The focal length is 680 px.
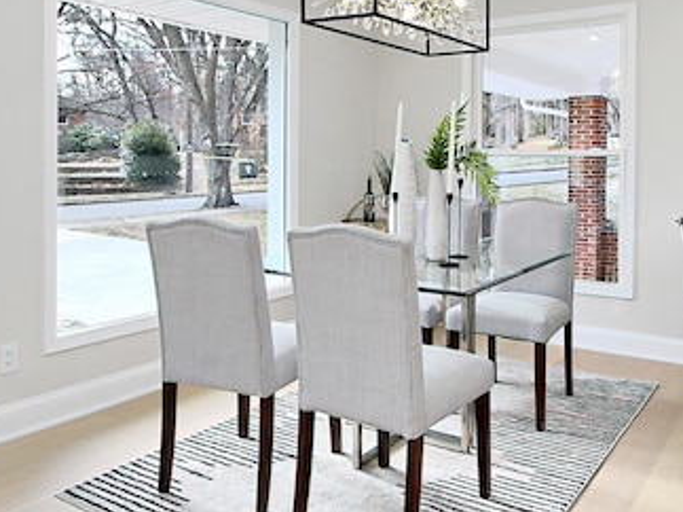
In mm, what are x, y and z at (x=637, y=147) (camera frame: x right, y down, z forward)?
(1857, -678, 4009)

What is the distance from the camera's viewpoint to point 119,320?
384 centimetres

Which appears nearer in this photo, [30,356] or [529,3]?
[30,356]

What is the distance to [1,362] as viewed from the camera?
331 centimetres

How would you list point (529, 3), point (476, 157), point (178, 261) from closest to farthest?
1. point (178, 261)
2. point (476, 157)
3. point (529, 3)

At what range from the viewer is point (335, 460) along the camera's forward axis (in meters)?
2.89

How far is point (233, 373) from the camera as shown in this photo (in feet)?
8.18

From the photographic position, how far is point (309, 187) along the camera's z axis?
15.5ft

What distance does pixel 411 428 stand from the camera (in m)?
2.07

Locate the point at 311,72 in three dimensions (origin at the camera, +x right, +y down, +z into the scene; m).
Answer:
(-0.19, -1.26, 4.65)

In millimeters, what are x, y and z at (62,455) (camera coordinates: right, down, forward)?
(-1117, 802, 3117)

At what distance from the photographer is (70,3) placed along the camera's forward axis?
11.4ft

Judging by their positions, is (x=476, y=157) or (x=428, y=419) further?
(x=476, y=157)

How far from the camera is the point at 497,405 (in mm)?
3443

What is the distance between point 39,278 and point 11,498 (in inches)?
40.7

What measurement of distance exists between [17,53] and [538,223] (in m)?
2.57

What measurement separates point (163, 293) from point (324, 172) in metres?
2.37

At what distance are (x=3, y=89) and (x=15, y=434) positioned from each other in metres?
1.51

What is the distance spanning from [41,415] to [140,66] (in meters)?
1.81

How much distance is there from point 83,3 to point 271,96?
1.33 metres

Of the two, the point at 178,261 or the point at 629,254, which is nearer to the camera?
the point at 178,261

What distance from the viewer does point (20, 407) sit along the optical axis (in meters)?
3.36

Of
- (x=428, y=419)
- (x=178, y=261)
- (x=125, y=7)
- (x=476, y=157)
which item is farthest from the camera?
(x=125, y=7)
